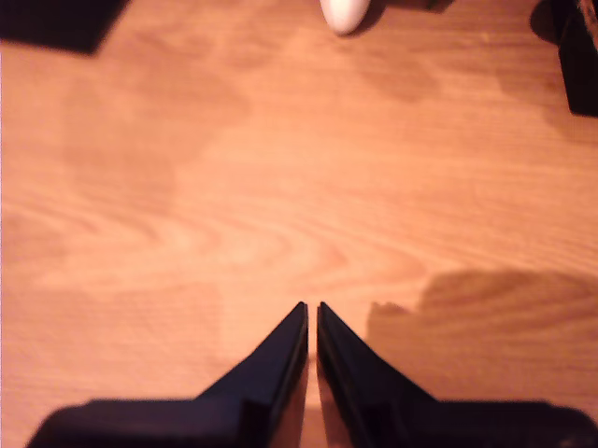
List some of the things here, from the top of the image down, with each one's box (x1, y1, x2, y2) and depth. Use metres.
1. black plastic part: [0, 0, 128, 54], 0.308 m
2. black plastic part: [551, 0, 598, 117], 0.233 m

